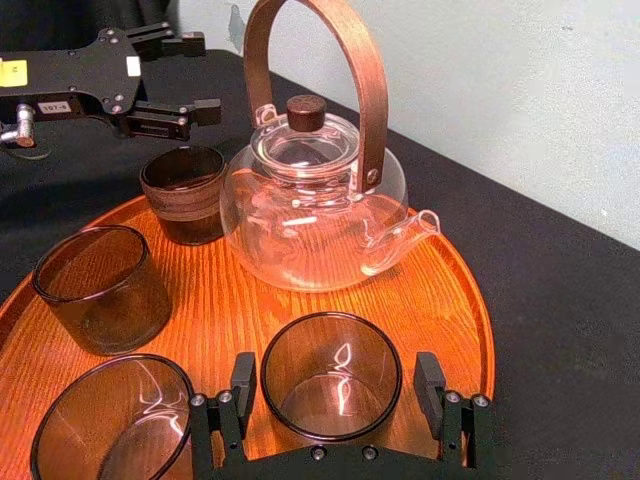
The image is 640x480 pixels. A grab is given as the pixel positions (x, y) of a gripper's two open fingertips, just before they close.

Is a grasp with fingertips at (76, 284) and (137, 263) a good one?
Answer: No

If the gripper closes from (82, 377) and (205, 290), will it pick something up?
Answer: No

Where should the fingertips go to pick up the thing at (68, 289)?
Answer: [[37, 326], [172, 260]]

